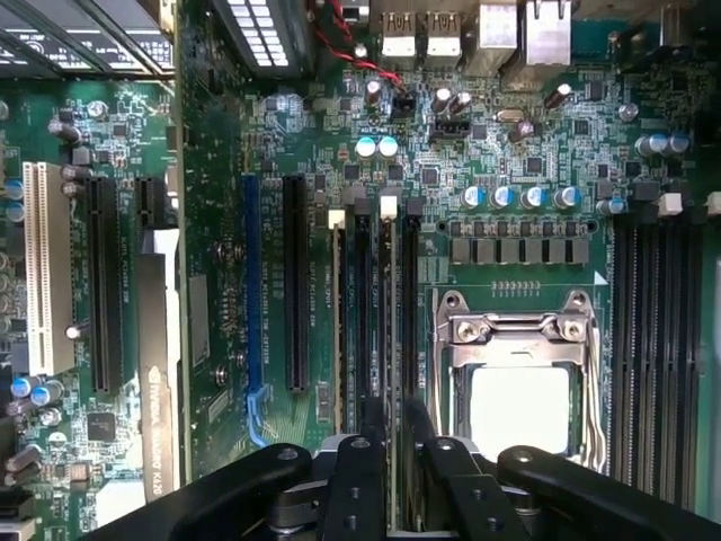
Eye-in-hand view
Measured from the camera, the surface at (20, 238) is 0.186 m away.
The z-distance from the camera to the surface at (49, 139) is 0.187 m.
The surface at (82, 140) sits 0.187 m from the camera.
In camera coordinates, the surface at (637, 100) has a depth of 0.193 m.
In this image, the depth of the surface at (117, 405) is roughly 0.193 m.
The distance between the lens and the surface at (248, 259) is 0.189 m.
In this image, the depth of the surface at (442, 104) is roughly 0.183 m.
